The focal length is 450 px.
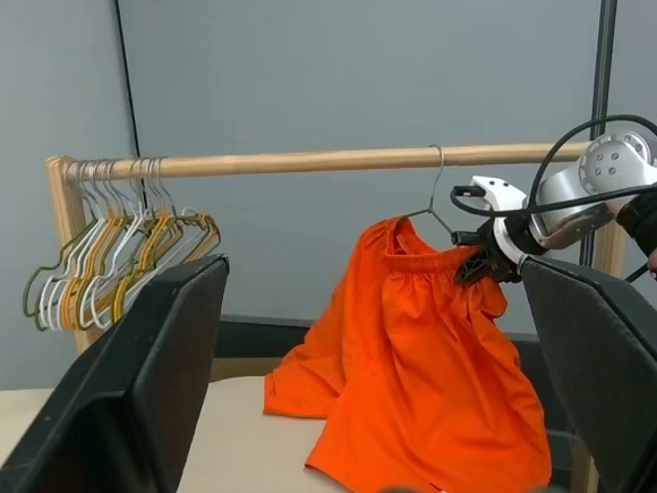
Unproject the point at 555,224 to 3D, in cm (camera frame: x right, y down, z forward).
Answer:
(20.5, -1.9, 40.0)

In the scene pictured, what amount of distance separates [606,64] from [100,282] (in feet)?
4.055

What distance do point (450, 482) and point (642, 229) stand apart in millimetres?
291

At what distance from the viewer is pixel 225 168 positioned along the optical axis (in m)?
0.621

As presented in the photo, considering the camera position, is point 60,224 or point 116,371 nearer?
point 116,371

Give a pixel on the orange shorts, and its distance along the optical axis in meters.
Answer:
[423, 360], 0.559 meters

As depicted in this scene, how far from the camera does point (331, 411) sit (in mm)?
541

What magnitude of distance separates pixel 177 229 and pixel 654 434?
64.3 centimetres

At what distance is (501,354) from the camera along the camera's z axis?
50.6cm

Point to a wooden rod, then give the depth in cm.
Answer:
(310, 161), 62.5 cm

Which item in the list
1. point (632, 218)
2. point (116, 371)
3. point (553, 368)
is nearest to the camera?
point (116, 371)

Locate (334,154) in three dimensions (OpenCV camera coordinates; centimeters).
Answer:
(0.8, -12.8, 62.4)

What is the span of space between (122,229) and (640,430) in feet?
2.152

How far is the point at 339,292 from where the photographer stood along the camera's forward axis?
705mm

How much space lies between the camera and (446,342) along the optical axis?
0.558m

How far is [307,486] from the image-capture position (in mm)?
443

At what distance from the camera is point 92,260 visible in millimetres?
577

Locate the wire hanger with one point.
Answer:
[434,183]

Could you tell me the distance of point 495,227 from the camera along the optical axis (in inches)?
17.84
